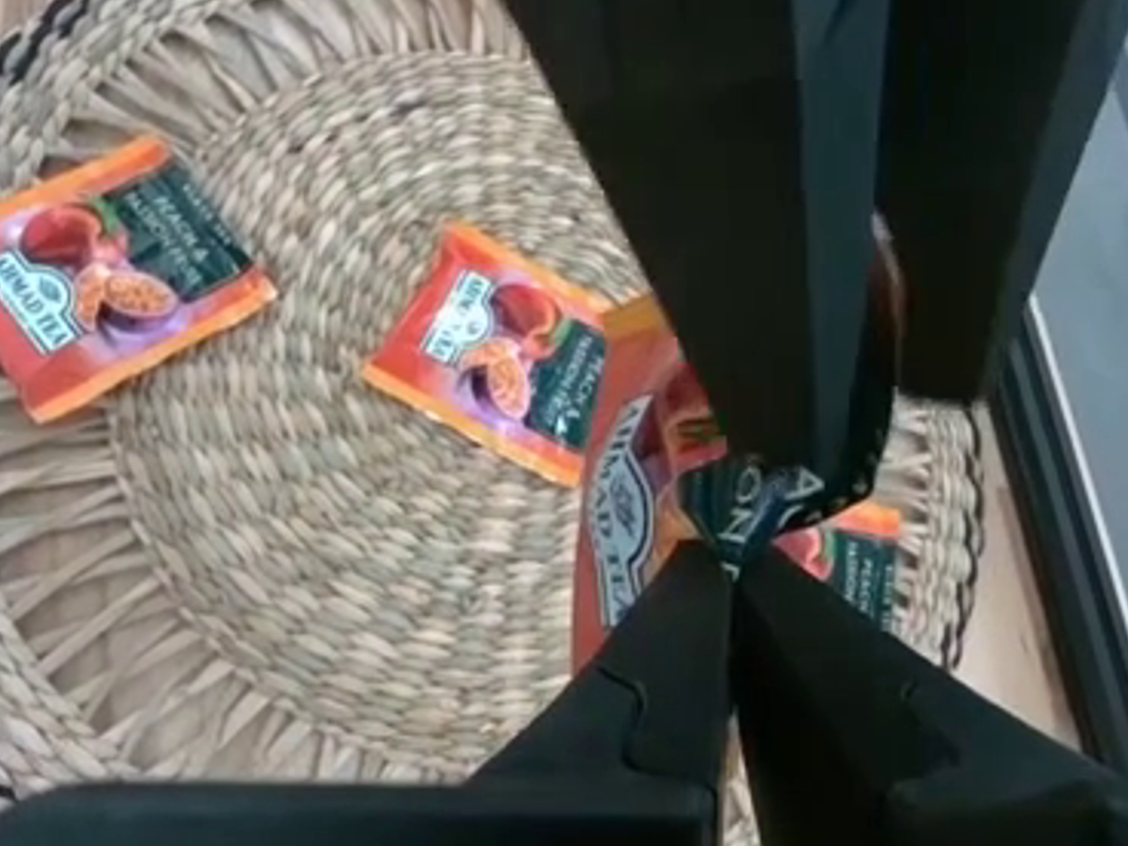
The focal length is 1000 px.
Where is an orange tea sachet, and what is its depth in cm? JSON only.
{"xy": [93, 271], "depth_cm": 29.0}
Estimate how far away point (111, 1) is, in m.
0.324
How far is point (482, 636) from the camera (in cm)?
30.1
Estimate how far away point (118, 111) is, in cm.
31.3
